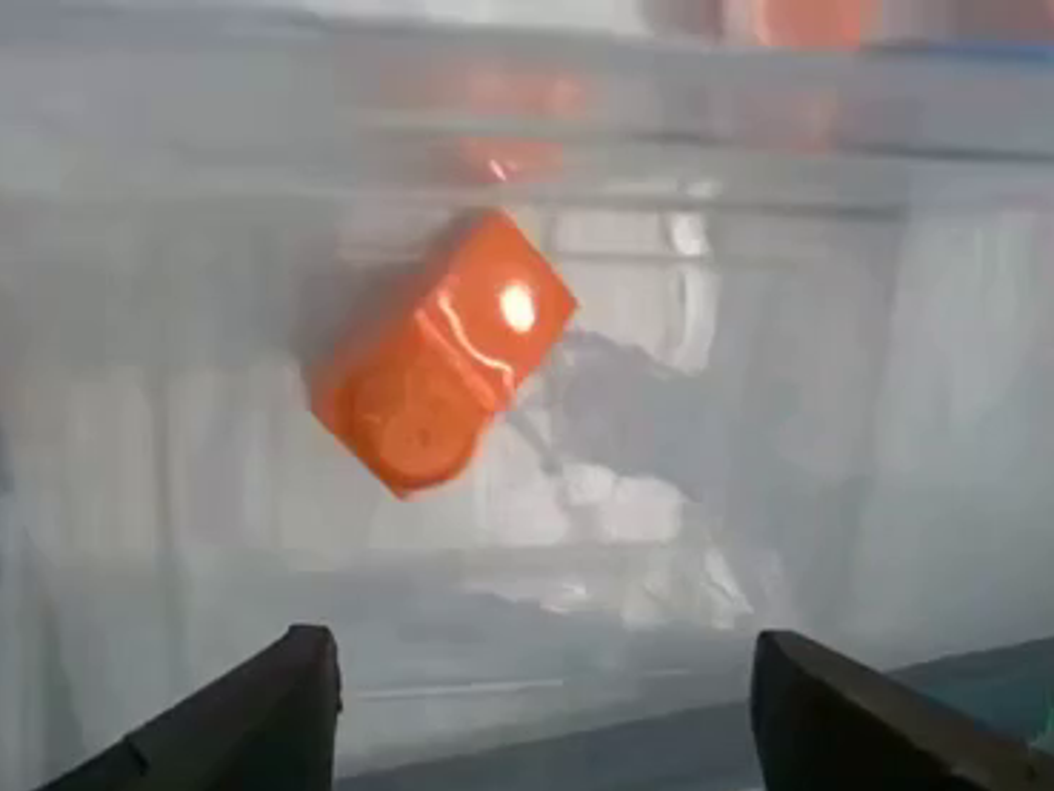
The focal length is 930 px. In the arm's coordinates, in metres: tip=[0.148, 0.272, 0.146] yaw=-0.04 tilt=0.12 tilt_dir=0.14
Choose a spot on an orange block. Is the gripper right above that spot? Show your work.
Orange block: pixel (418, 384)
Spot straight below the gripper: (465, 455)
Gap right in the image ~ -0.010 m
Gap up in the image ~ 0.016 m
Image right, in the arm's axes = (cos(yaw), sin(yaw)) = (cos(-0.04), sin(-0.04)) = (0.999, -0.040)
Image up, in the arm's axes = (-sin(yaw), cos(yaw)) = (0.040, 0.999)
Move = gap right * image right + gap up * image up = -0.010 * (0.999, -0.040) + 0.016 * (0.040, 0.999) = (-0.009, 0.016) m
Target = tip + move = (0.148, 0.272) + (-0.009, 0.016) = (0.139, 0.288) m
Distance to move = sqrt((-0.009)**2 + 0.016**2) = 0.018 m
Lined up (within 0.02 m)? 0.018 < 0.02, so yes
